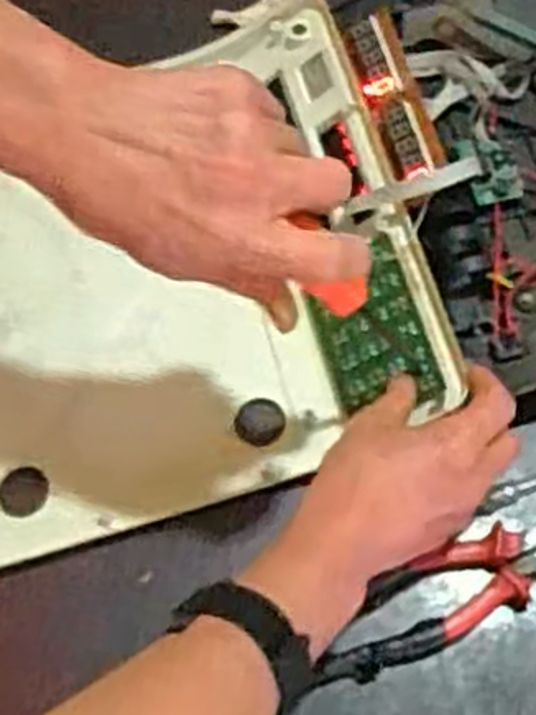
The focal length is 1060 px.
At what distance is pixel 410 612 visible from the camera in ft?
2.09

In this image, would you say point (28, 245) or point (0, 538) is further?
point (28, 245)

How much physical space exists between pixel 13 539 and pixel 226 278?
0.28 metres

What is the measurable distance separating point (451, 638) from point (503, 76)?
1.268 feet

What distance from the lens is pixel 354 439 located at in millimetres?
577

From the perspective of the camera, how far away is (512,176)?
0.70 metres

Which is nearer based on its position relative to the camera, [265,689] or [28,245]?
[265,689]

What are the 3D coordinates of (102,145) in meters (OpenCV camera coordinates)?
(-0.066, -0.085, 0.425)

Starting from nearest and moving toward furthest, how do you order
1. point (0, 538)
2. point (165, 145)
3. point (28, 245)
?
point (165, 145), point (0, 538), point (28, 245)

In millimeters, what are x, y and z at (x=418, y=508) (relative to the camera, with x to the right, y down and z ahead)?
(78, 77, 554)

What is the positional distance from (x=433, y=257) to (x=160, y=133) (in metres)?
0.30

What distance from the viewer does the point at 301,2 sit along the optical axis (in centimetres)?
73.4

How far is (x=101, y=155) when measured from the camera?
1.396 feet

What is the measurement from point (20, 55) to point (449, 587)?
1.301 ft

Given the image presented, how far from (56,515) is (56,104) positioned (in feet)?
1.02

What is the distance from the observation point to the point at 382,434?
22.69 inches

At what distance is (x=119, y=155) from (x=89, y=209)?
26 millimetres

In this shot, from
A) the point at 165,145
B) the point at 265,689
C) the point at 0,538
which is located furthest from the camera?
the point at 0,538

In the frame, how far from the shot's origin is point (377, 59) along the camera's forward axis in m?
0.71

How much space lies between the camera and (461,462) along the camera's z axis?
56.2 centimetres

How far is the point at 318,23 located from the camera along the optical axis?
2.410 feet

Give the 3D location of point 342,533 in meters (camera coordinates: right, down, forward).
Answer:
(0.039, 0.088, 0.546)
